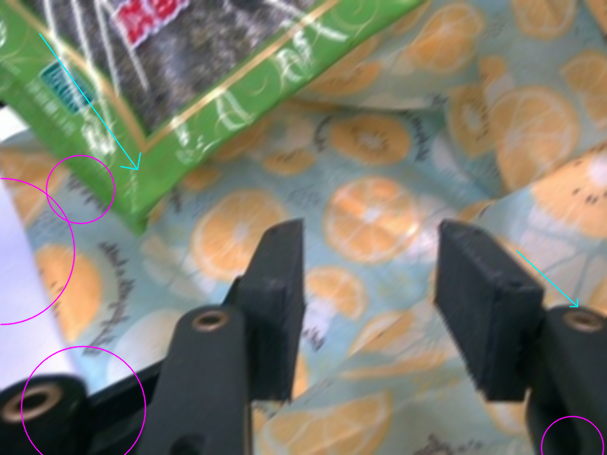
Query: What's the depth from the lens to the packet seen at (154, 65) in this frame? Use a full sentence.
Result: The packet seen at (154, 65) appears at a camera distance of 5 inches.
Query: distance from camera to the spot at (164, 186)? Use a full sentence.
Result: The camera depth at the spot at (164, 186) is 5 inches.
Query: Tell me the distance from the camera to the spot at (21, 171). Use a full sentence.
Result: Looking through the camera, the spot at (21, 171) is about 8 inches away.
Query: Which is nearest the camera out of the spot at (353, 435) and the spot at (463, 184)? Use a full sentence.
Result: Between the spot at (353, 435) and the spot at (463, 184), the one closer to the camera is the spot at (353, 435).
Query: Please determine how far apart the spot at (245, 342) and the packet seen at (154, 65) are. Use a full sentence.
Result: From the spot at (245, 342) to the packet seen at (154, 65) it is 3 inches.
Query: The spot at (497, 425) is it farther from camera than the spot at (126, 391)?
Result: yes
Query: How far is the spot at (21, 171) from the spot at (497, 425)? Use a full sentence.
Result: The real-world distance between the spot at (21, 171) and the spot at (497, 425) is approximately 9 inches.
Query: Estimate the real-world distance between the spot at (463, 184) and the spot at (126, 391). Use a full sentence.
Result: In the real scene, the spot at (463, 184) and the spot at (126, 391) are separated by 8 inches, point to point.
